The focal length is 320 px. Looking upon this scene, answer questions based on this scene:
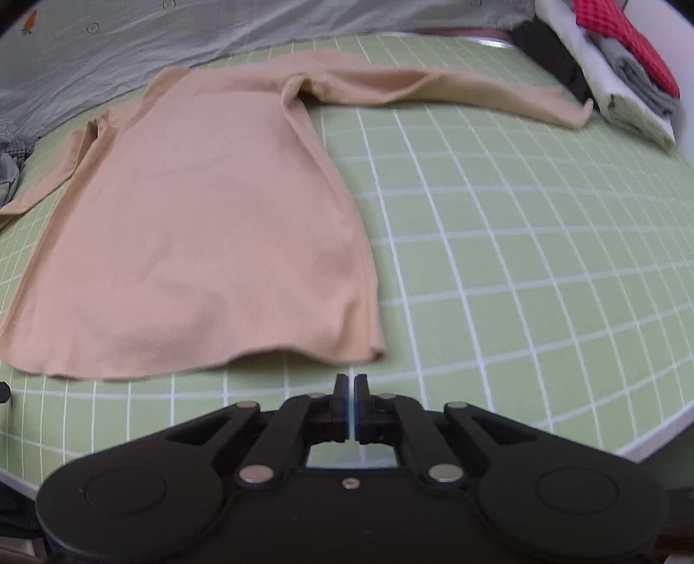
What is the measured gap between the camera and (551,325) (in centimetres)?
18.6

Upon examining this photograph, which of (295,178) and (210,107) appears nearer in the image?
(295,178)

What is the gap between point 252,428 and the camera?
79 mm

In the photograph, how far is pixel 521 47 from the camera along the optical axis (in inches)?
17.23

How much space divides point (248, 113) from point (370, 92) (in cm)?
13.8

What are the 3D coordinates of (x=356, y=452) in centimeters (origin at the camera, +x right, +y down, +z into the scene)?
(0.1, 7.9, 15.6)

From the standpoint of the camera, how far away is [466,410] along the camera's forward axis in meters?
0.084

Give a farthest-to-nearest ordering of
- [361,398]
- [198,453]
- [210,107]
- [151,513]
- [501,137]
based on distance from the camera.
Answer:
[210,107] → [501,137] → [361,398] → [198,453] → [151,513]

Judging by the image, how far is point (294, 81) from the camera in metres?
0.285

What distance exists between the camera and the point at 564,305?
0.192 meters

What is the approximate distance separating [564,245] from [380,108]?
0.759 feet

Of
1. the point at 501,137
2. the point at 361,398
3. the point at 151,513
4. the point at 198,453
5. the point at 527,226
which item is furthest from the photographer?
the point at 501,137

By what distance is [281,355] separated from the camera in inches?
7.21

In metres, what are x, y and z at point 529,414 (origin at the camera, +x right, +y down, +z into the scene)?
(0.102, 0.066, 0.161)

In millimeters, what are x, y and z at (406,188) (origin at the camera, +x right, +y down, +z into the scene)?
(40, -88, 242)

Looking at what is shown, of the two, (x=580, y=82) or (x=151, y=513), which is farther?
(x=580, y=82)

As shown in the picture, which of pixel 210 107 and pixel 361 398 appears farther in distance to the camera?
pixel 210 107

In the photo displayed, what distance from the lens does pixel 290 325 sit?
0.604ft

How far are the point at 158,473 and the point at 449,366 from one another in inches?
6.24

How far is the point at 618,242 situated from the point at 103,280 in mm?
454

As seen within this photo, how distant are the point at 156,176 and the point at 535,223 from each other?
13.92 inches

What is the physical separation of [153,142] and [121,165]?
0.159 ft

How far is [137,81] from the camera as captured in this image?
424 millimetres
